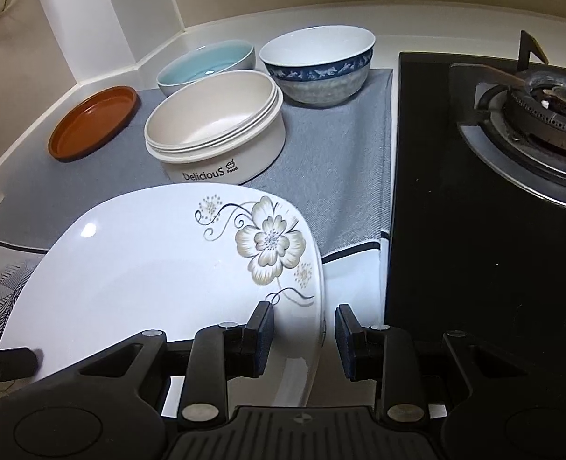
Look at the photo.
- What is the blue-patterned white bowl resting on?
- It is resting on a grey cloth or mat.
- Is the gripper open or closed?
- The gripper is open, with a gap between its black fingers.
- Guess how far point (242, 219) is from the lens. In millimeters, please.
- 176 millimetres
- Is the black gas stove @ (555, 118) less than 99 millimetres away from where the picture was taken? Reply YES or NO.
- NO
- Is the large white plate @ (158, 272) less than 400 millimetres away from where the picture was taken? Reply YES or NO.
- YES
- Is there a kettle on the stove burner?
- No, there isn't.
